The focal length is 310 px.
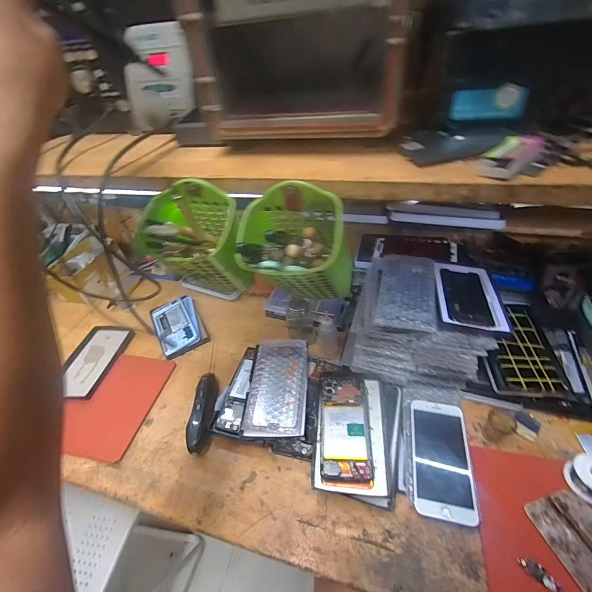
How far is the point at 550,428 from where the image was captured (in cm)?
47.0

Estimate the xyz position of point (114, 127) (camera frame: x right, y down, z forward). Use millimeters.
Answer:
(-282, -260, 475)

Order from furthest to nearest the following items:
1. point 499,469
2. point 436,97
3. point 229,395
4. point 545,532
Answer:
point 229,395
point 499,469
point 545,532
point 436,97

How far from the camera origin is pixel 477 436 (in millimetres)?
474

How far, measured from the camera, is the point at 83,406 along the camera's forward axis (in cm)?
57.6

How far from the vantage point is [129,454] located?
51.2 centimetres

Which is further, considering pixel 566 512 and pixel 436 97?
pixel 566 512

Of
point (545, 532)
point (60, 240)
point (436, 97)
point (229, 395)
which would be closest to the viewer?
point (436, 97)

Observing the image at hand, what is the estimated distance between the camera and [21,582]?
16.4 cm

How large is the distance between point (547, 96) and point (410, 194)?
0.163m

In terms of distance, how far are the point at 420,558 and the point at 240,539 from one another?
0.231 meters

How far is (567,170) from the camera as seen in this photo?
251mm

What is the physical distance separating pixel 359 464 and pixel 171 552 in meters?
0.911

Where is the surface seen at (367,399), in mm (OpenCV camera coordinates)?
(117, 169, 499)

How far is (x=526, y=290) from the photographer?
565 millimetres

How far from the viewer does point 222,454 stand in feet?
1.624

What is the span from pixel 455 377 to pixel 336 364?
19.7cm

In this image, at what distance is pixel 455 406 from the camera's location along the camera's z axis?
0.486 metres

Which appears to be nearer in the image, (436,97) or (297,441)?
(436,97)

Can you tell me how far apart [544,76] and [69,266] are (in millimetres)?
970

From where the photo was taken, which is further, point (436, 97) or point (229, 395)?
point (229, 395)

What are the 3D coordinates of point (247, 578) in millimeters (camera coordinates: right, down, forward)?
(-143, 830, 900)

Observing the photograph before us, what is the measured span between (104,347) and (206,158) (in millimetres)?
527
